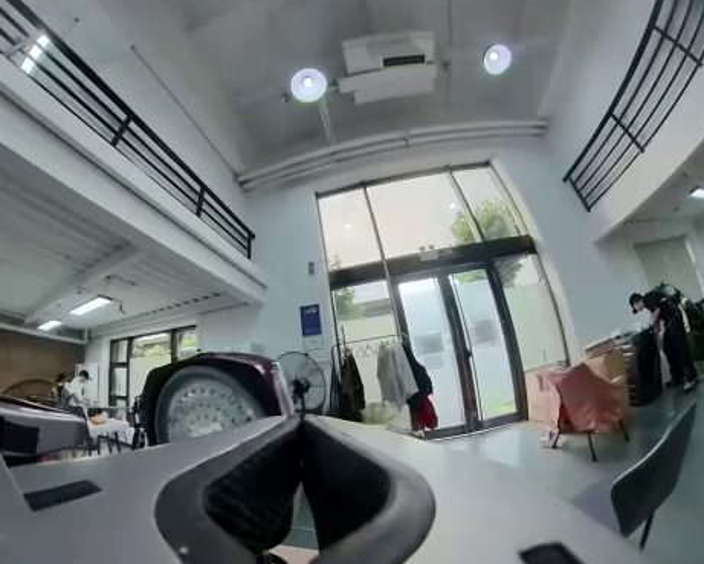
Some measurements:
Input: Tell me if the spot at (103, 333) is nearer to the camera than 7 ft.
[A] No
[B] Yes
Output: [A]
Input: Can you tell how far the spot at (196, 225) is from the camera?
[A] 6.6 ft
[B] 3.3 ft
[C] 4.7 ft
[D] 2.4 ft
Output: [A]
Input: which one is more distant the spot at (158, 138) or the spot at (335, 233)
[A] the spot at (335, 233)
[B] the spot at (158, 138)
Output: [A]
